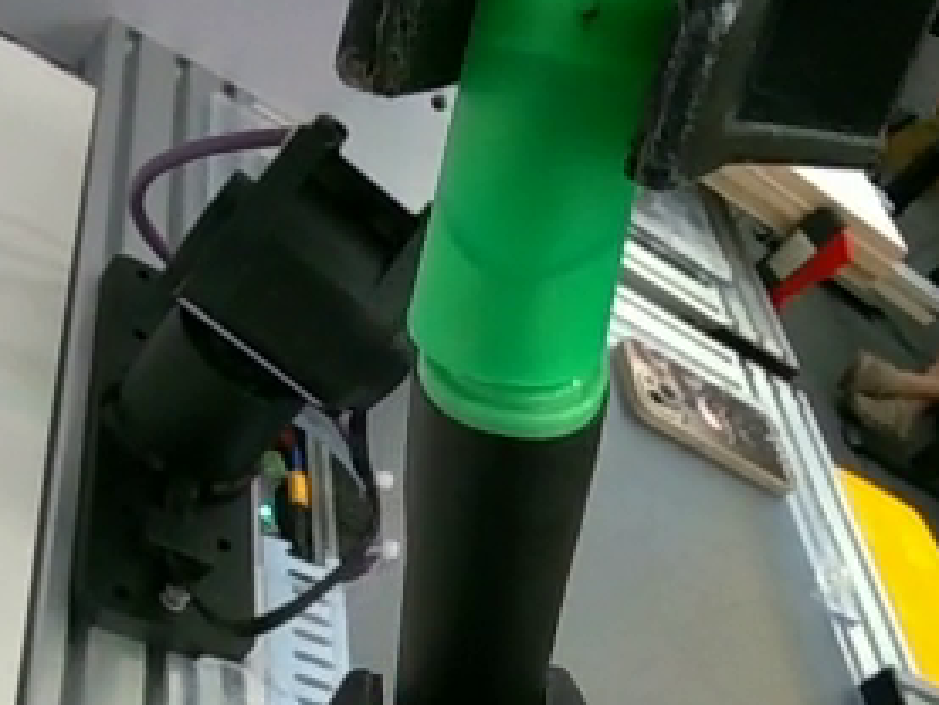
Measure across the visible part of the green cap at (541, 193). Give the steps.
Real size ≈ 1.3 cm
Opposite edges: (441, 176), (628, 208)
Apparent size = sqrt((628 - 441)^2 + (208 - 176)^2) = 190 px
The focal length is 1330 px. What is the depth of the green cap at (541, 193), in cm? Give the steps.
Depth = focal length * real size / apparent size = 1330 * 1.3 / 190 = 9.1 cm
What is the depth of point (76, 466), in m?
0.505
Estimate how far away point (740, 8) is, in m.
0.085
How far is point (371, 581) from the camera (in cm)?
57.6
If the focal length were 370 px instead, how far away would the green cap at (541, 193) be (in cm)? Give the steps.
Depth = focal length * real size / apparent size = 370 * 1.3 / 190 = 2.5 cm
